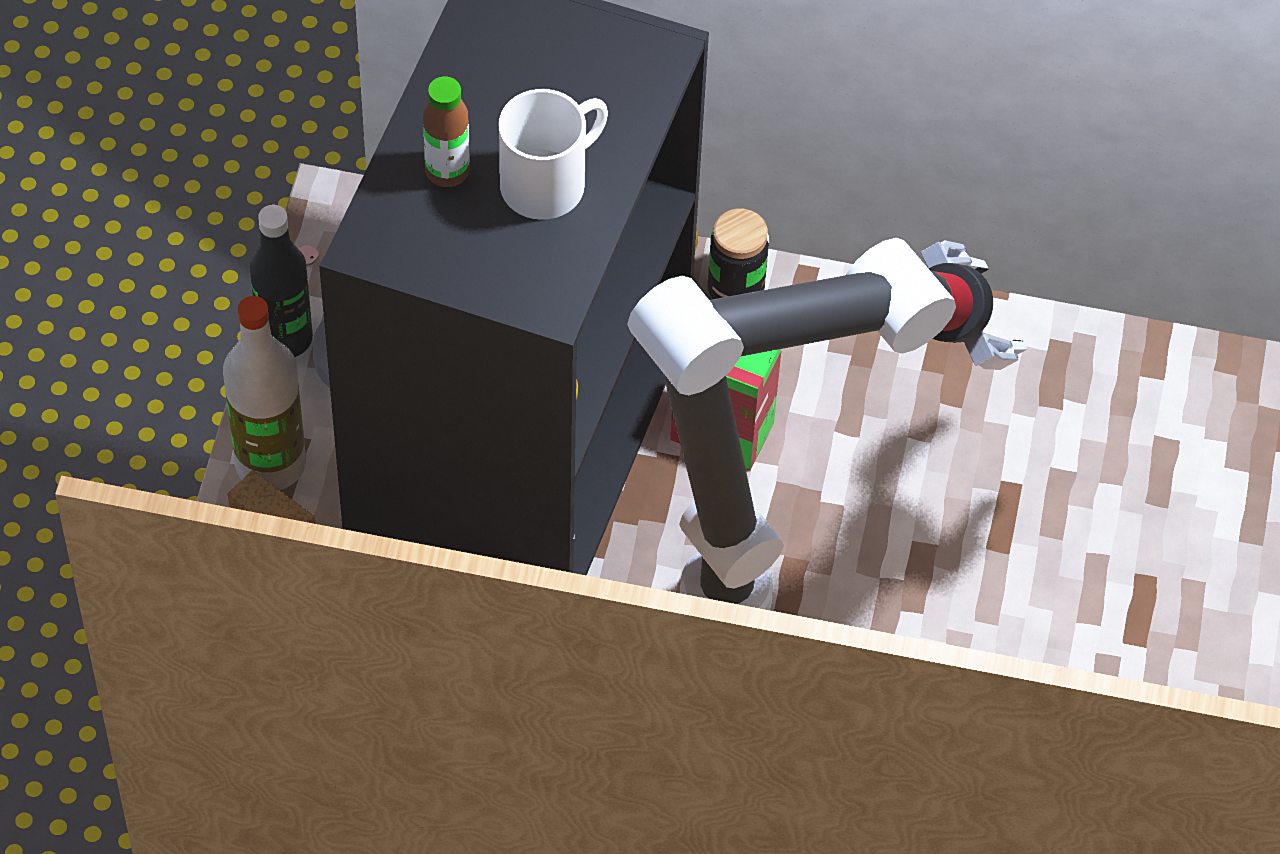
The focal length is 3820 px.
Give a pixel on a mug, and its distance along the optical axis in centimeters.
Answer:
[545, 151], 365.2 centimeters

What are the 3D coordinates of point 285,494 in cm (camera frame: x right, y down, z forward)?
(-37.1, 7.1, 400.6)

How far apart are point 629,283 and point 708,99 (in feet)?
2.257

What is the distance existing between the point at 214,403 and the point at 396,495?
133.6 centimetres

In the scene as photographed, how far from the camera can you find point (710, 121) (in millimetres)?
4569

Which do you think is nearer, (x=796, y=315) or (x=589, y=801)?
(x=796, y=315)

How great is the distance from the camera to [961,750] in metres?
3.535

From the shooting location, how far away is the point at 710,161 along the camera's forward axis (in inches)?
182.63

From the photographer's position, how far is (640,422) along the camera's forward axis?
411.6cm

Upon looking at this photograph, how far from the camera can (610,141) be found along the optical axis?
12.022 ft

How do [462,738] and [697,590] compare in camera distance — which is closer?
[462,738]

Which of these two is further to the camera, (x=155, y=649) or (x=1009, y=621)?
(x=1009, y=621)

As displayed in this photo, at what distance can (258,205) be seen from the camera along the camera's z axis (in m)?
5.367

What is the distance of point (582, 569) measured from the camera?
13.194 ft

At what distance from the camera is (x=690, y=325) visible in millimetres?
3465

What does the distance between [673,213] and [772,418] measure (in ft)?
0.959

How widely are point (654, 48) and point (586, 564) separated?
1.967 ft

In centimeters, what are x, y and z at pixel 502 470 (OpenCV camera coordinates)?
(-13.6, 4.3, 378.7)
